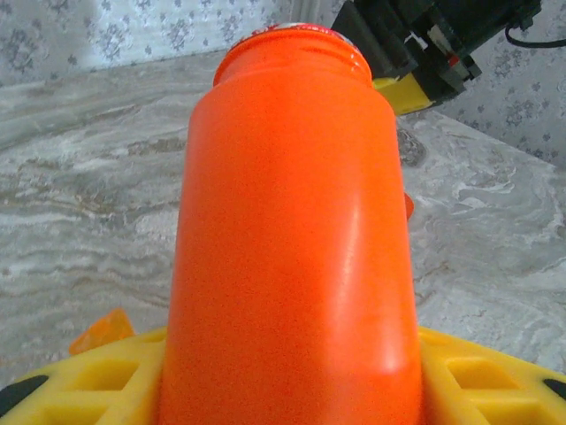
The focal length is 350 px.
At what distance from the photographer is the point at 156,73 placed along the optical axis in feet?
1.694

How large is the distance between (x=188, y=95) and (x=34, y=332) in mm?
362

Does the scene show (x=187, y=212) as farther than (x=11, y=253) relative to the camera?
No

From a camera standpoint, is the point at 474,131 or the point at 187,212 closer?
the point at 187,212

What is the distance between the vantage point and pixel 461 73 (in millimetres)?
260

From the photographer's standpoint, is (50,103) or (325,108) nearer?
(325,108)

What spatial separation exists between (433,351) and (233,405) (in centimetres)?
4.1

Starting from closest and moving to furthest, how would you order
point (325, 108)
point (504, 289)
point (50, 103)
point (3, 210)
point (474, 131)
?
point (325, 108) → point (3, 210) → point (504, 289) → point (50, 103) → point (474, 131)

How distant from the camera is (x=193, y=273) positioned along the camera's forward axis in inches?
2.40

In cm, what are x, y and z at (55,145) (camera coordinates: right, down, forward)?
(-23.5, -6.8, 34.8)

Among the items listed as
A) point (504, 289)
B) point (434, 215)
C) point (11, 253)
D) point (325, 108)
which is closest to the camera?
point (325, 108)

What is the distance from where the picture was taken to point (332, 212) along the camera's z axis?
6.0 centimetres

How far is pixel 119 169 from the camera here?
34.0 centimetres

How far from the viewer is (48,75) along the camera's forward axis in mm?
453

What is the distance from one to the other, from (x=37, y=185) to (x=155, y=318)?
0.176m

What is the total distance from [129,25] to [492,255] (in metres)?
0.560

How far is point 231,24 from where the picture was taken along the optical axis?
641 millimetres

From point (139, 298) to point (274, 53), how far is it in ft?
0.707

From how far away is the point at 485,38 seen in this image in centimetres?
23.4

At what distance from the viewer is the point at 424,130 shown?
541mm

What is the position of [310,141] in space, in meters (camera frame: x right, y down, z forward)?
(0.004, -0.013, 0.063)

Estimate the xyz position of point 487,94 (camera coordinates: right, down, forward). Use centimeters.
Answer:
(35.2, -20.8, 60.3)

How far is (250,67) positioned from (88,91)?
18.09 inches
